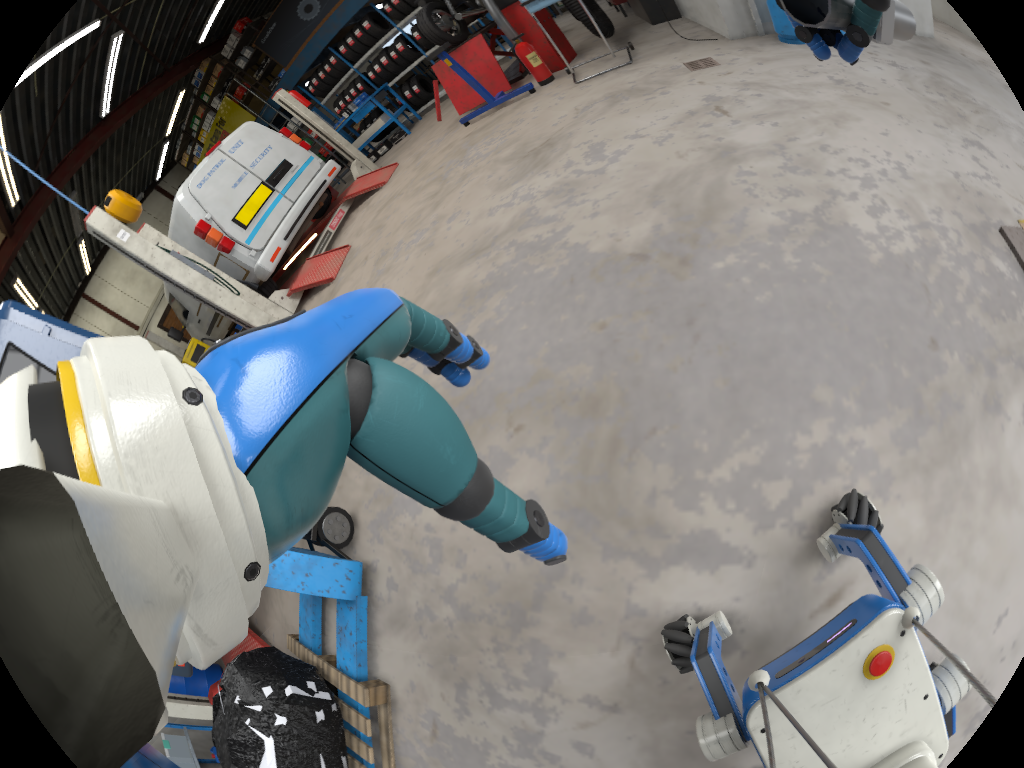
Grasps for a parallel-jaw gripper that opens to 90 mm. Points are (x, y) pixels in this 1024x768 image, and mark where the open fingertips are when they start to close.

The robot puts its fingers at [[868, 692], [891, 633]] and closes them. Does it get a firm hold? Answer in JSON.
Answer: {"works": true}

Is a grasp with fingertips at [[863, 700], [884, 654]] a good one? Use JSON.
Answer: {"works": false, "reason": "finger_hits_object"}

